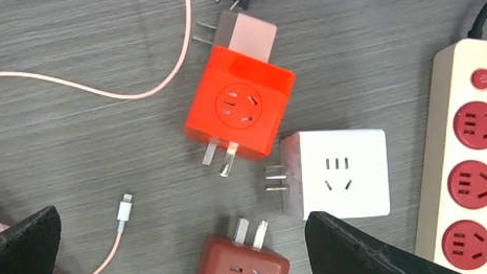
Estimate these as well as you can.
The estimated depth of the red plug at (240,101) from the camera is 0.272 metres.
Relative to the gripper, the red plug at (240,101) is on the right.
